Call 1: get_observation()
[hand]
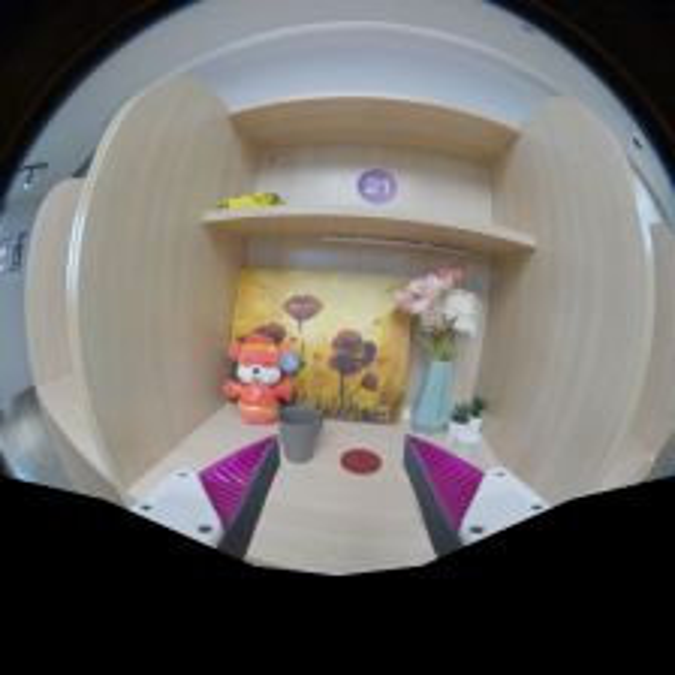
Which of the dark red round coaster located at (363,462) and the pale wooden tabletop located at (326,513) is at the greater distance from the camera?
the dark red round coaster
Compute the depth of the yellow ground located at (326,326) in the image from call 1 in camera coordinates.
70 cm
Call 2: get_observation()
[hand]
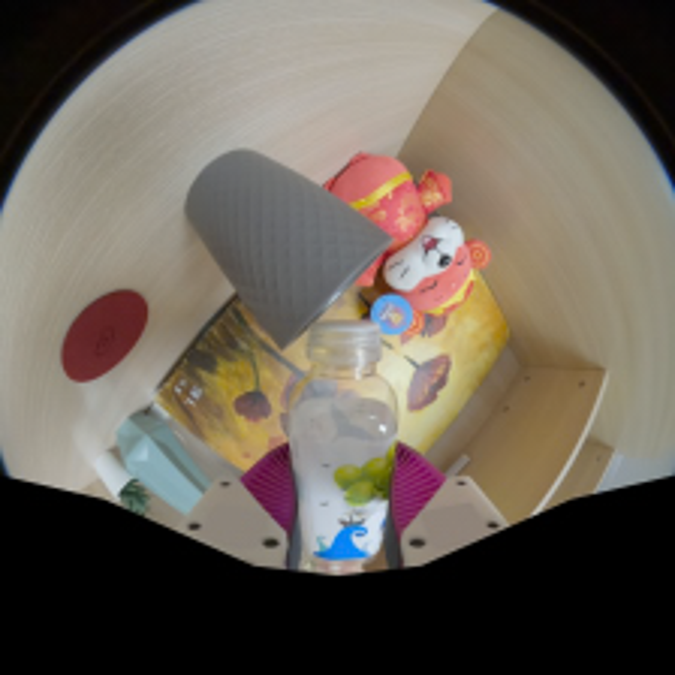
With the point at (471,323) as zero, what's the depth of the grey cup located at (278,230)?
-31 cm
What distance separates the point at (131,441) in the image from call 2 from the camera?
24 cm
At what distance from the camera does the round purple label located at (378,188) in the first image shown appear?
67 cm
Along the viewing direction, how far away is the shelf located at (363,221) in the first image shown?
51 cm
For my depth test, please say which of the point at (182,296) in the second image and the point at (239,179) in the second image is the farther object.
the point at (182,296) in the second image
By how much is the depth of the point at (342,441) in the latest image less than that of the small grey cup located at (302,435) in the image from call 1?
37 cm
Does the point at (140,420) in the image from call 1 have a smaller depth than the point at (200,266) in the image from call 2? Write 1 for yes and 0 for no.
0
